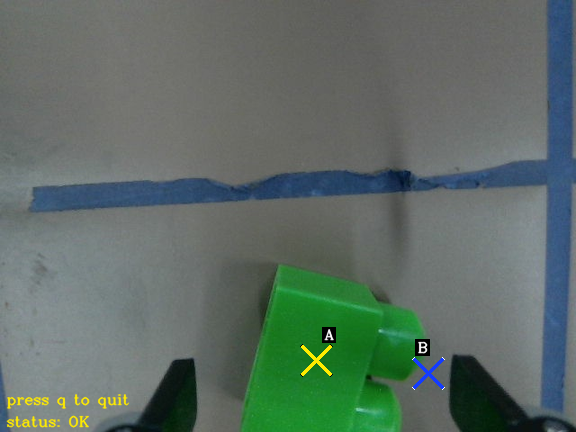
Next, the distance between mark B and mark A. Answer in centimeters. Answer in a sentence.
The real-world distance between mark B and mark A is approximately 6.5 centimetres.
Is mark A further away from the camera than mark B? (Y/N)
N.
